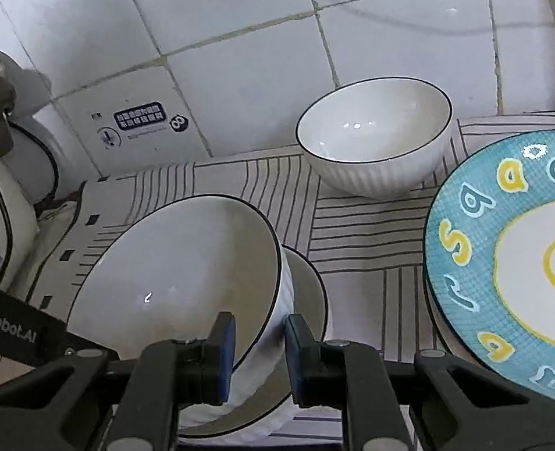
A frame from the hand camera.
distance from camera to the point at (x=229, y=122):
0.427 metres
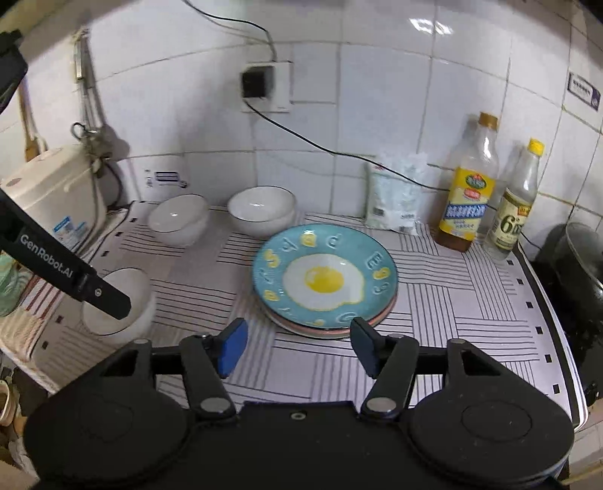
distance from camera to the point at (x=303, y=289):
0.389 metres
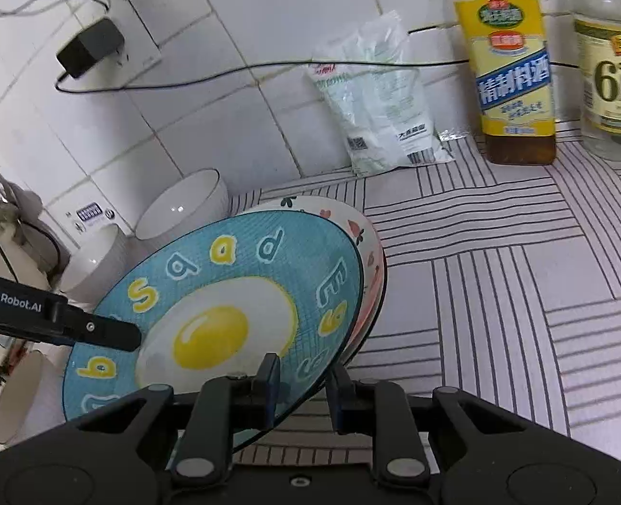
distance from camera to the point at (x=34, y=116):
0.383 metres
